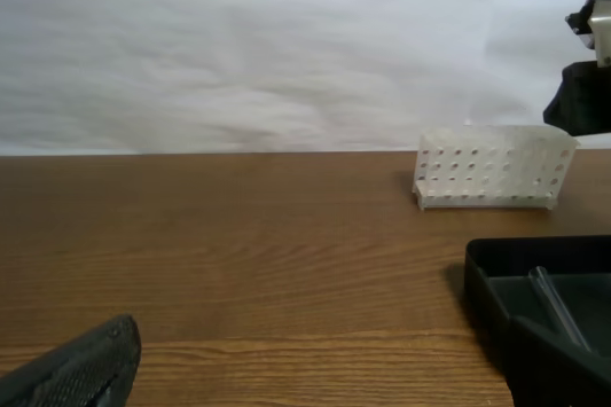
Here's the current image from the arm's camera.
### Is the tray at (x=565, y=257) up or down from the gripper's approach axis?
Down

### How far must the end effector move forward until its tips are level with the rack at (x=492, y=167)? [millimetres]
364 mm

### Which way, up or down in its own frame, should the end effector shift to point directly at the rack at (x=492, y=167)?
Down

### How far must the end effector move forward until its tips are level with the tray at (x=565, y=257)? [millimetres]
233 mm

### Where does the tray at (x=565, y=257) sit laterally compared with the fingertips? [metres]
0.234 m right

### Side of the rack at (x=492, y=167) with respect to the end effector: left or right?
Right

